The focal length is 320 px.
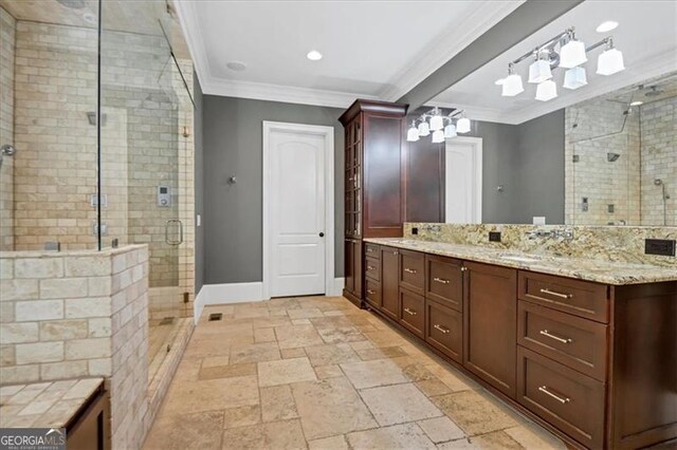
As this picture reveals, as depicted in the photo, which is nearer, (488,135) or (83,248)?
(83,248)

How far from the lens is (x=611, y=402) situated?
137cm

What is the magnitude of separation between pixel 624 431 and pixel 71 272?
2.37 m

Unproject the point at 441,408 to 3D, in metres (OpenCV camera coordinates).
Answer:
(0.61, 1.08, 1.92)

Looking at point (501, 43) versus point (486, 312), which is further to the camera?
point (501, 43)

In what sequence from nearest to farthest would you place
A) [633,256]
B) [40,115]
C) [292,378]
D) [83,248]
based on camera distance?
[83,248], [633,256], [292,378], [40,115]

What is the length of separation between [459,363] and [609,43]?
88.0 inches

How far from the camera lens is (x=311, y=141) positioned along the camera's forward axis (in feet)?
15.3

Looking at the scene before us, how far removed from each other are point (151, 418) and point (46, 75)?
3.00m

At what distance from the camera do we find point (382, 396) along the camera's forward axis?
2041 mm

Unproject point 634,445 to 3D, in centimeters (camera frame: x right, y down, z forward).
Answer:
(129, 96, 142)

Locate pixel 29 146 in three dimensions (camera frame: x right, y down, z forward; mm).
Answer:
(-2555, -651, 2680)

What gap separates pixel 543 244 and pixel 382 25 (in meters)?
2.32

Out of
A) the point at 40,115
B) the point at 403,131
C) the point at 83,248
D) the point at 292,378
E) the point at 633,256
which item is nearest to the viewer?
the point at 83,248

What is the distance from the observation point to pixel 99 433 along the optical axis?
120 centimetres

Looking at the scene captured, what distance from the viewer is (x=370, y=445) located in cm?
160

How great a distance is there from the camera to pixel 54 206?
8.75 ft

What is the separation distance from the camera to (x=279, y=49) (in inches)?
133

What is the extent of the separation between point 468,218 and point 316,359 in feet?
6.35

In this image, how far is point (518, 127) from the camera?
102 inches

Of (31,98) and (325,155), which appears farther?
(325,155)

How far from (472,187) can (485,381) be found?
1.81m

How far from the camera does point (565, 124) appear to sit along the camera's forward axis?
2213mm
